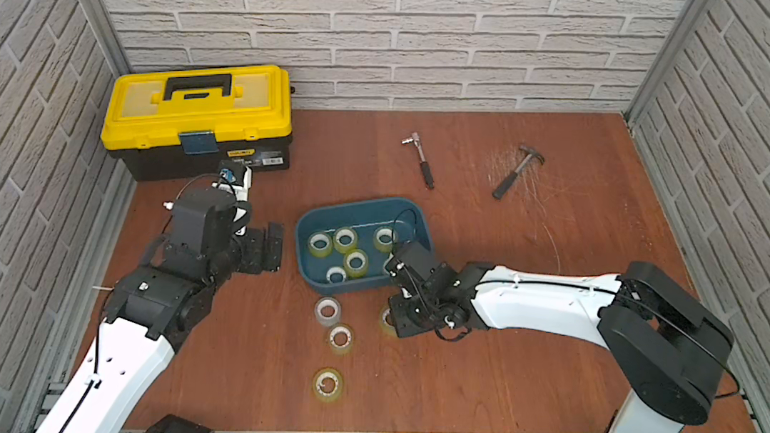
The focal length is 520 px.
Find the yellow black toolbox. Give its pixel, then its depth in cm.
(160, 123), 99.0 cm
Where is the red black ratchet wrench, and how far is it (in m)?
(429, 180), 1.100 m
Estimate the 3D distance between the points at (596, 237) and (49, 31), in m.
1.088
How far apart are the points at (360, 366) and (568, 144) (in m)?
0.686
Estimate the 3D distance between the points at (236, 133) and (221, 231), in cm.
45.1
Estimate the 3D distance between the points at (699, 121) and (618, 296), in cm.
71.3
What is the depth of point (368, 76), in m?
1.196
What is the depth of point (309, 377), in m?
0.838
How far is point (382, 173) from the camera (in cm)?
112.0
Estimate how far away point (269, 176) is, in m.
1.111
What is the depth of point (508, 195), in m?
1.081
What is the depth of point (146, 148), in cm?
98.8
